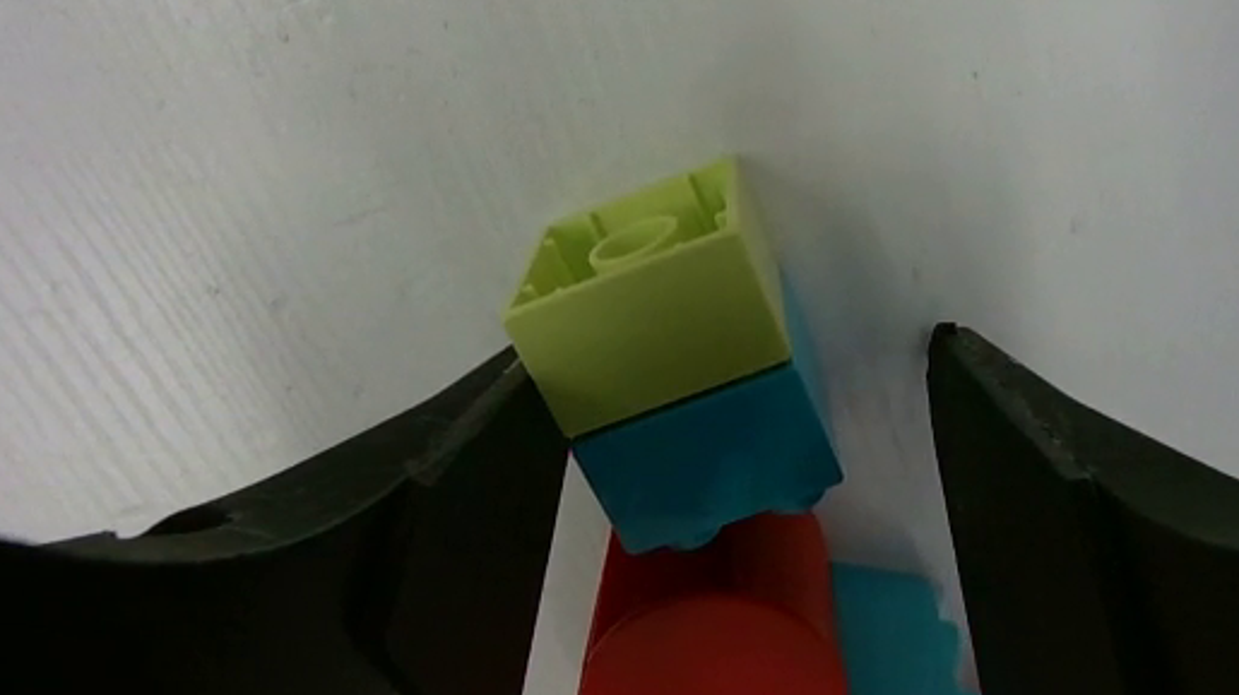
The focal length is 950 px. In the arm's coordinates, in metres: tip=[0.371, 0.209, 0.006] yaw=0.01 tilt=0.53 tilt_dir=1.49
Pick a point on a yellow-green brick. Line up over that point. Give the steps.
Yellow-green brick: pixel (648, 301)
Where the gripper would land: (747, 345)
Offset right in the picture ≈ -0.013 m
Offset up in the picture ≈ 0.020 m
Picture right, in the arm's axes = (cos(yaw), sin(yaw)) = (cos(0.01), sin(0.01)) = (1.000, 0.010)
Picture up, in the arm's axes = (-sin(yaw), cos(yaw)) = (-0.010, 1.000)
Move = offset right × picture right + offset up × picture up = -0.013 × (1.000, 0.010) + 0.020 × (-0.010, 1.000) = (-0.013, 0.020) m
New position = tip + move = (0.371, 0.209) + (-0.013, 0.020) = (0.358, 0.229) m
Length of the move = √((-0.013)² + 0.020²) = 0.024 m
Already lined up (within 0.02 m)? 0.024 ≥ 0.02, so no
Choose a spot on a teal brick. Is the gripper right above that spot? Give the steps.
Teal brick: pixel (706, 458)
Where the gripper would land: (747, 345)
Offset right in the picture ≈ -0.006 m
Offset up in the picture ≈ -0.002 m
Picture right, in the arm's axes = (cos(yaw), sin(yaw)) = (cos(0.01), sin(0.01)) = (1.000, 0.010)
Picture up, in the arm's axes = (-sin(yaw), cos(yaw)) = (-0.010, 1.000)
Move = offset right × picture right + offset up × picture up = -0.006 × (1.000, 0.010) + (-0.002) × (-0.010, 1.000) = (-0.006, -0.002) m
New position = tip + move = (0.371, 0.209) + (-0.006, -0.002) = (0.365, 0.207) m
Length of the move = √((-0.006)² + (-0.002)²) = 0.006 m
Lined up (within 0.02 m)? 0.006 < 0.02, so yes
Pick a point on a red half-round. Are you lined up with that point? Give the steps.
Red half-round: pixel (706, 676)
Where the gripper would land: (747, 345)
Offset right in the picture ≈ -0.007 m
Offset up in the picture ≈ -0.041 m
Picture right, in the arm's axes = (cos(yaw), sin(yaw)) = (cos(0.01), sin(0.01)) = (1.000, 0.010)
Picture up, in the arm's axes = (-sin(yaw), cos(yaw)) = (-0.010, 1.000)
Move = offset right × picture right + offset up × picture up = -0.007 × (1.000, 0.010) + (-0.041) × (-0.010, 1.000) = (-0.007, -0.041) m
New position = tip + move = (0.371, 0.209) + (-0.007, -0.041) = (0.364, 0.168) m
Length of the move = √((-0.007)² + (-0.041)²) = 0.042 m
Lined up (within 0.02 m)? 0.042 ≥ 0.02, so no
